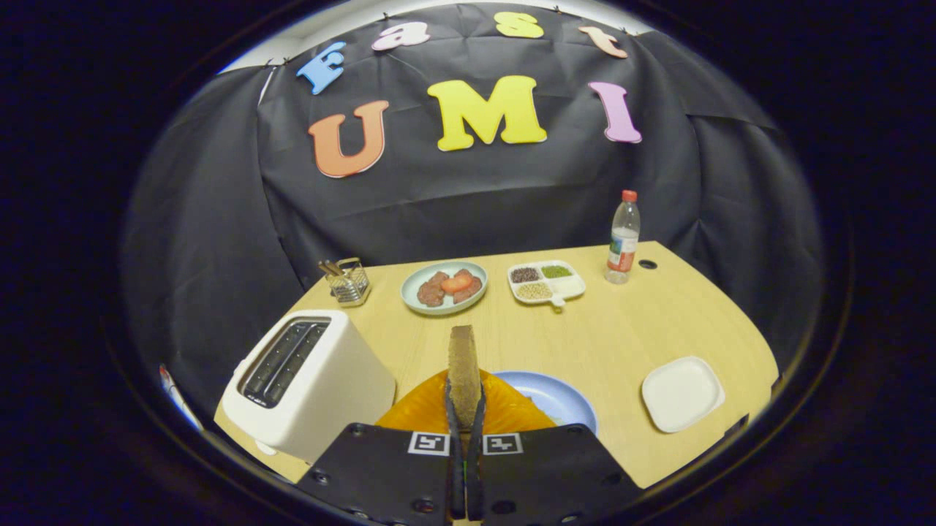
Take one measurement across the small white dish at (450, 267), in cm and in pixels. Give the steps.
Actual span ~ 20.1 cm
Edge pixels: (401, 295), (487, 281)
Span in the image = sqrt((487 - 401)**2 + (295 - 281)**2) = 87 px
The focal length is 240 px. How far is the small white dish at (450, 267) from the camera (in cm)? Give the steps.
Distance from the camera = focal length * actual span / span in the image = 240 * 20.1 / 87 = 55.4 cm
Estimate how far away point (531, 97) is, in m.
0.559
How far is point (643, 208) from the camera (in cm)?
70.7
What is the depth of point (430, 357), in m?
0.353
